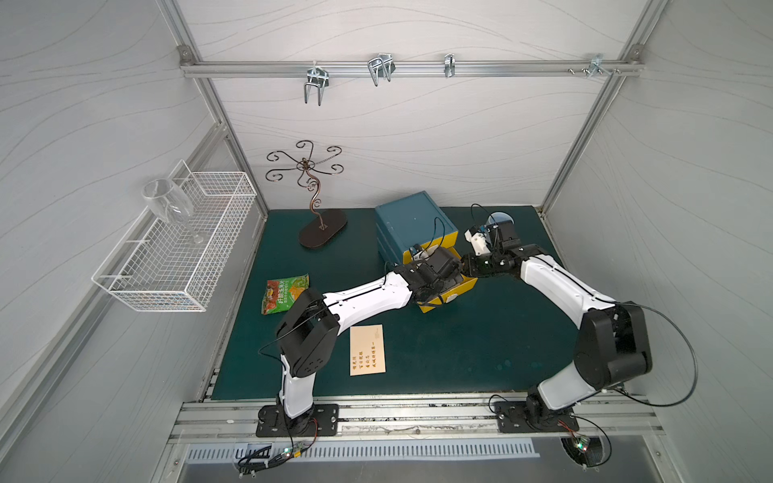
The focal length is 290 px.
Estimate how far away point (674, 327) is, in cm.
43.1
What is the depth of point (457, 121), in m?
0.975
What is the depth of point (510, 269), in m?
0.656
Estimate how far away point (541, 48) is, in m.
0.812
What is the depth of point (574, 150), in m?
1.035
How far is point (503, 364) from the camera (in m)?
0.848
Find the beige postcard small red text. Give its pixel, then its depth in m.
(367, 355), 0.860 m
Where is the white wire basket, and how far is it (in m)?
(198, 229), 0.748 m
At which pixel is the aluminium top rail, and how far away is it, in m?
(204, 69), 0.801 m
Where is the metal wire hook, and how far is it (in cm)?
(384, 64), 76.7 cm
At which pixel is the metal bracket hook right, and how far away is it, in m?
(596, 65), 0.783 m
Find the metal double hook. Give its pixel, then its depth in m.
(318, 77), 0.798 m
